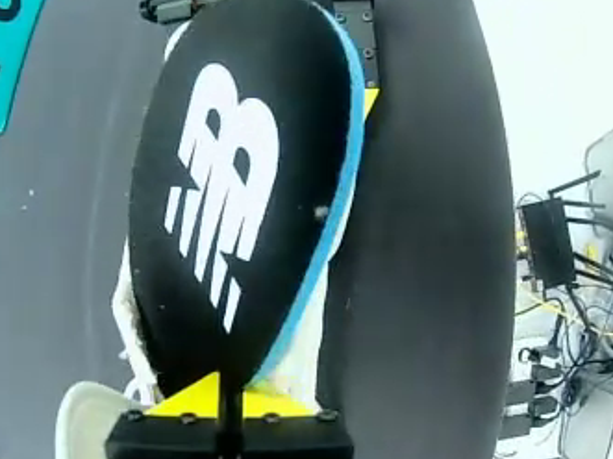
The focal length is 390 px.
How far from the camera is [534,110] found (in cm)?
96.5

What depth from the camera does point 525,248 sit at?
819 millimetres

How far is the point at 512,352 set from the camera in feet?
0.68

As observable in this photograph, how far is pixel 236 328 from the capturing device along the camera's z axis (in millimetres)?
112

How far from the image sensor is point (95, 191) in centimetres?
25.2

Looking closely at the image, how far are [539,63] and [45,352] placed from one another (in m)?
1.35

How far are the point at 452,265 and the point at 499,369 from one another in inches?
2.78

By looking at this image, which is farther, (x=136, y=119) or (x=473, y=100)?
(x=136, y=119)

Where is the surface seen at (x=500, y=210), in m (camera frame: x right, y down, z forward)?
(0.120, -0.012, 0.217)

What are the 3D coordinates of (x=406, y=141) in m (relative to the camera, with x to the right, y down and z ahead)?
(0.062, -0.053, 0.229)

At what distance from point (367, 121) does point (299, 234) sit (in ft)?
0.51

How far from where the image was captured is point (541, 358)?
0.75 metres

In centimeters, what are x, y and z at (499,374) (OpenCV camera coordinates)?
(12.1, 8.4, 20.5)

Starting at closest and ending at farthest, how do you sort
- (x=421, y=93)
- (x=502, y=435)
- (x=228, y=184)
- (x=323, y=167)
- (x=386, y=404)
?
1. (x=323, y=167)
2. (x=228, y=184)
3. (x=386, y=404)
4. (x=421, y=93)
5. (x=502, y=435)

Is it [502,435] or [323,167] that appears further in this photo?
[502,435]

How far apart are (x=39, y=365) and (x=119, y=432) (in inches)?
9.67

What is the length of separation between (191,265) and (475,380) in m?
0.18

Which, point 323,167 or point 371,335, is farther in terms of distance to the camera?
point 371,335

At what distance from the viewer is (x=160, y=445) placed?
69 mm

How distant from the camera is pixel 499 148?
222 millimetres

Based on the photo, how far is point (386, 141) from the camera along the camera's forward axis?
231 mm

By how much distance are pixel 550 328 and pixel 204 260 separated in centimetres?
93.4

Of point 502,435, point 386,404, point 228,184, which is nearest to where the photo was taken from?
point 228,184
